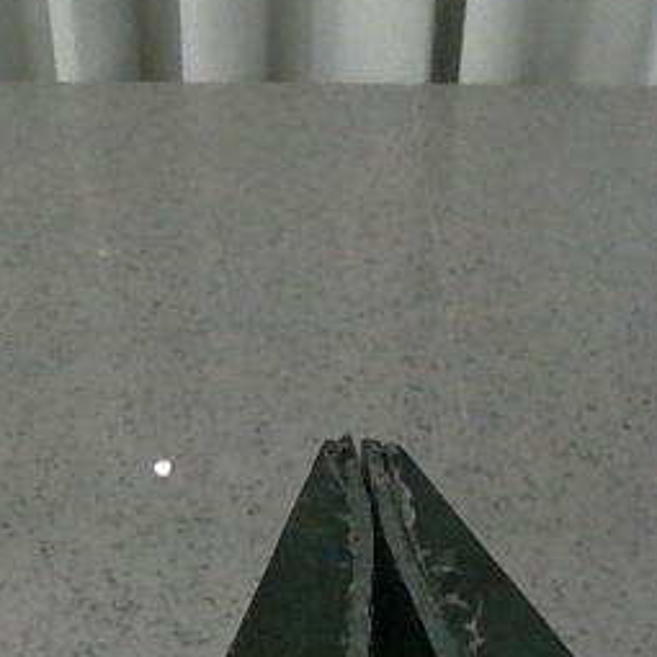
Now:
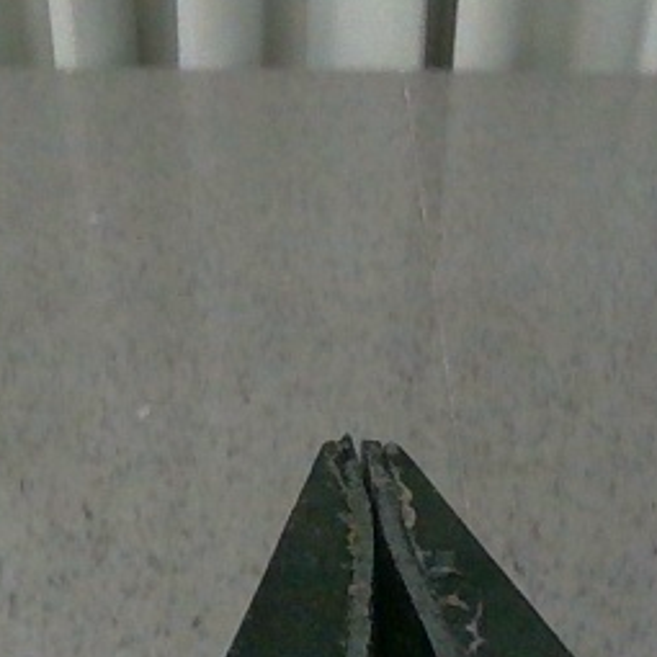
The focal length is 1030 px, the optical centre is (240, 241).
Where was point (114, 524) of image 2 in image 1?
[138, 591]
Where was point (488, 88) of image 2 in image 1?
[496, 104]
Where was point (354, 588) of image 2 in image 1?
on the gripper
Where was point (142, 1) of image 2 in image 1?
[145, 11]
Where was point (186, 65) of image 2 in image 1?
[190, 79]
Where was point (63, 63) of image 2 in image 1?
[65, 77]
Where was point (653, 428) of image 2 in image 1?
out of view
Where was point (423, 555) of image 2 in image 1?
on the gripper
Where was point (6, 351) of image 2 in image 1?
[21, 400]
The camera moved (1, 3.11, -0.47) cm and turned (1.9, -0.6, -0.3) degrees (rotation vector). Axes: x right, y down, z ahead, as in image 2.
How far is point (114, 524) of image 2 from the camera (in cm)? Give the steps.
In image 1: (138, 591)
Lens distortion: small
Without the rotation = (138, 591) rotated by (-1.9, 0.6, 0.3) degrees = (146, 629)
Shift in y = 629 - 524 = 105 px
Pixels from centre = 629 - 241 = 388 px
Depth = (focal length * move down - pixels from centre * move ahead) / shift = (1030 * 3.11 - 388 * (-0.47)) / 105 = (3203.3 - (-182.36)) / 105 = 3385.66 / 105 = 32.2 cm
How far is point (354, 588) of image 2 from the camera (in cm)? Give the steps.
In image 1: it moves with the camera, so can't triangulate
Depth ≈ 7.6 cm
